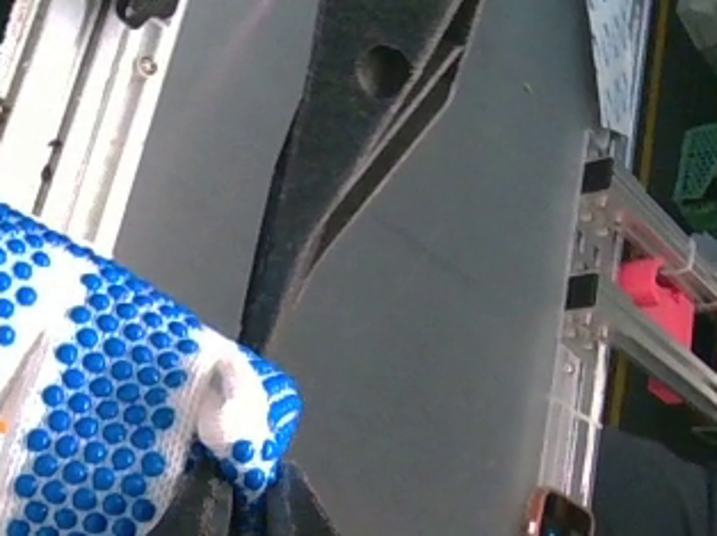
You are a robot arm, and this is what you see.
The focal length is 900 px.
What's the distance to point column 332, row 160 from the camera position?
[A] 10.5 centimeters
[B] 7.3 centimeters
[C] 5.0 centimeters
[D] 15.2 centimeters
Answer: [D] 15.2 centimeters
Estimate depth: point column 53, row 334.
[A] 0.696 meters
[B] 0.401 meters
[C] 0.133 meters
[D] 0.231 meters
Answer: [C] 0.133 meters
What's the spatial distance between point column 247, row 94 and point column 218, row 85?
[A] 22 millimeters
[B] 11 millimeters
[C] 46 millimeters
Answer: [A] 22 millimeters
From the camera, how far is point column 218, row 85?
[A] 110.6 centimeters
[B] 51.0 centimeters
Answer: [B] 51.0 centimeters
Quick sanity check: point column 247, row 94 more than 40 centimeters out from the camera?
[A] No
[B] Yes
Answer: [B] Yes
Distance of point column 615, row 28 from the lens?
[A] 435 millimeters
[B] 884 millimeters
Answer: [B] 884 millimeters
